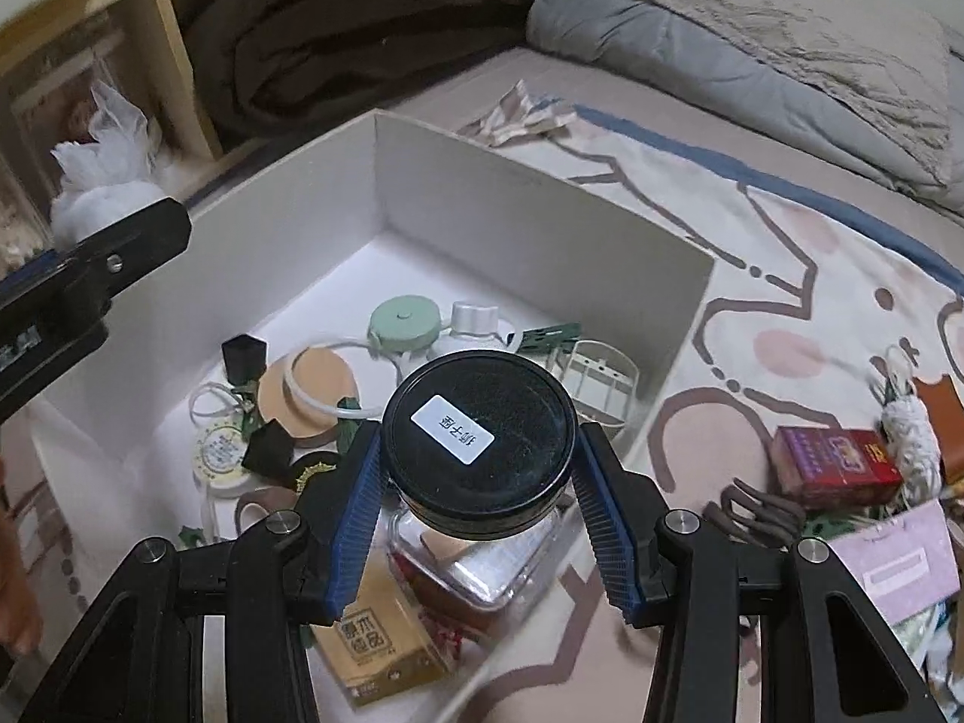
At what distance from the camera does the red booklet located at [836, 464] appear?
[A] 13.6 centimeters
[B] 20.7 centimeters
B
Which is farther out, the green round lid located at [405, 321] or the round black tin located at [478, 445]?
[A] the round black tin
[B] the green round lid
B
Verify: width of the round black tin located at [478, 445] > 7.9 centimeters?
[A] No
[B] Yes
A
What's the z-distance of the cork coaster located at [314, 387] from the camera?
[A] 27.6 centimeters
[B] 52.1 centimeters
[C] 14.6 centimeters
A
